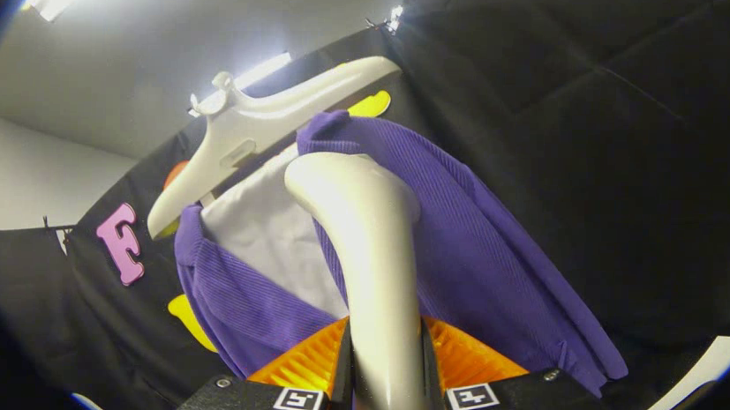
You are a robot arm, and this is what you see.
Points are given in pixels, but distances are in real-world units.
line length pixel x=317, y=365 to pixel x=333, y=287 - 11.3 centimetres.
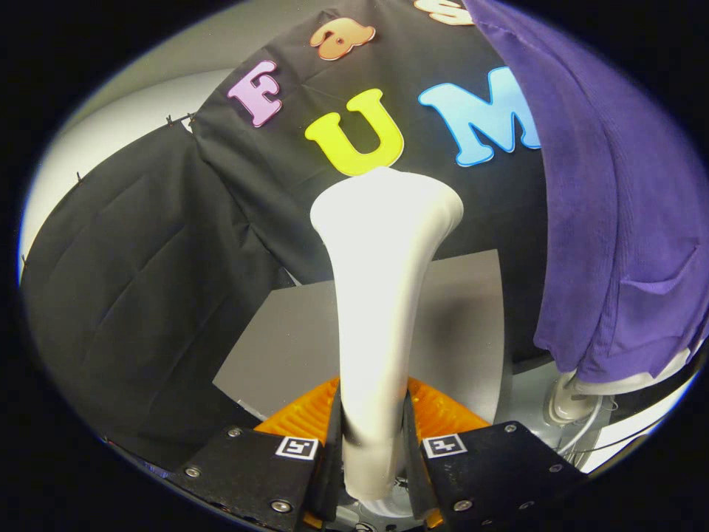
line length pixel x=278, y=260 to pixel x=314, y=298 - 66.9 centimetres.
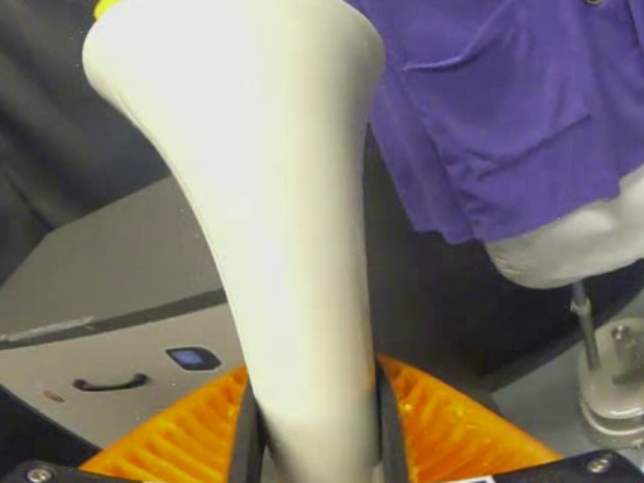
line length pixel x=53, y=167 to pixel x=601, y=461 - 120.2 centimetres.
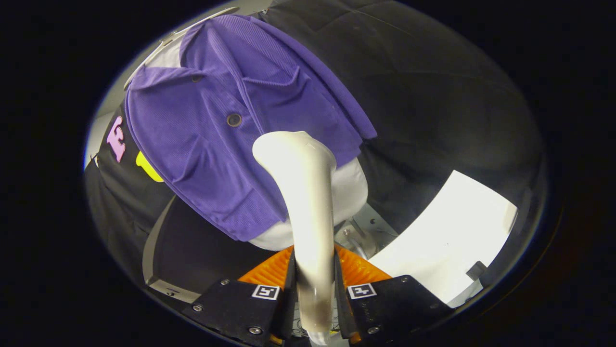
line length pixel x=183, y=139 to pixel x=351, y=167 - 28.4 centimetres.
